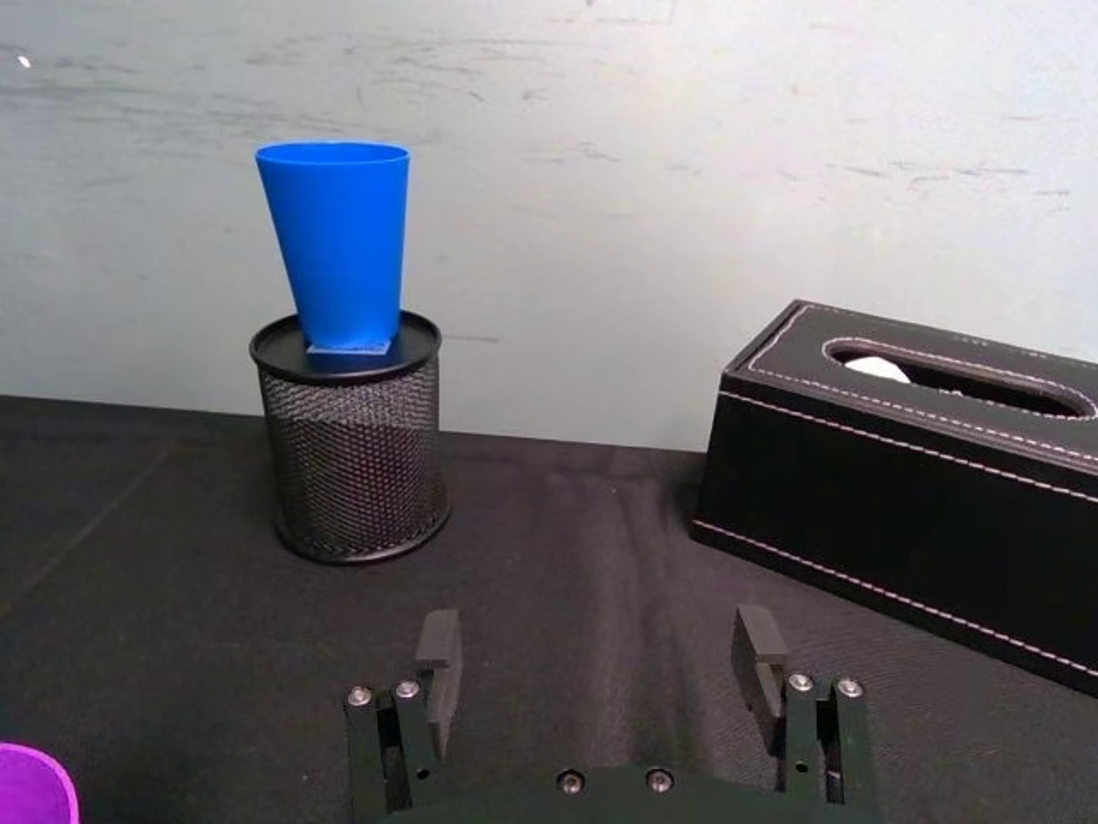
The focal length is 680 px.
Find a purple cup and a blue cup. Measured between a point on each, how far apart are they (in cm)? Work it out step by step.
Purple cup: pixel (36, 785), depth ~ 14.5 cm
Blue cup: pixel (337, 196), depth ~ 26.1 cm
Difference across the image ~ 16.7 cm
Depth difference = 26.1 - 14.5 = 11.6 cm
Total distance = sqrt(difference across the image**2 + depth difference**2) = sqrt(16.7**2 + 11.6**2) = 20.3 cm
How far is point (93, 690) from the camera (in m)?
0.25
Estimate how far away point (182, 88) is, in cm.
59.0
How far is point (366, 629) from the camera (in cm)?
28.3
